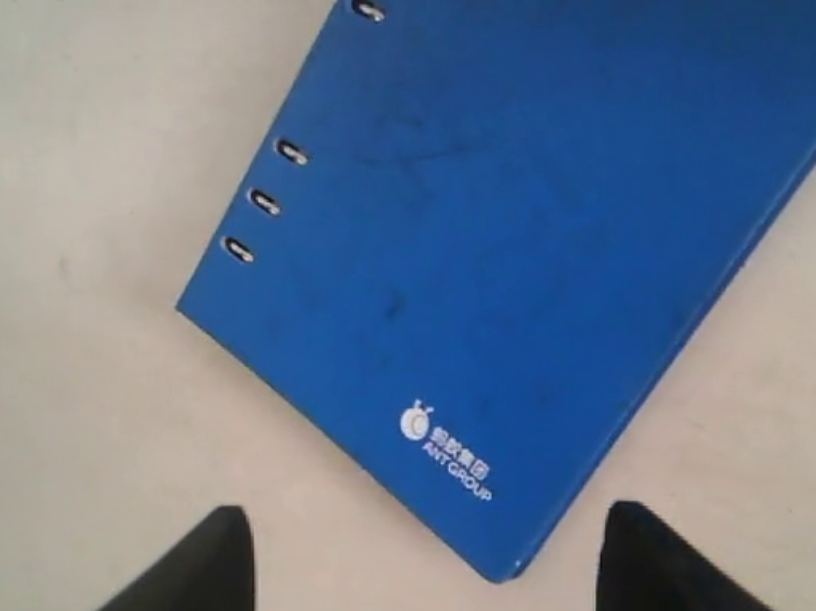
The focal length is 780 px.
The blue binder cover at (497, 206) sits 13.1 cm from the gripper's fingertips.
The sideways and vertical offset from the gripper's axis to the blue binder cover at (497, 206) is 2.3 cm to the right and 3.1 cm up.
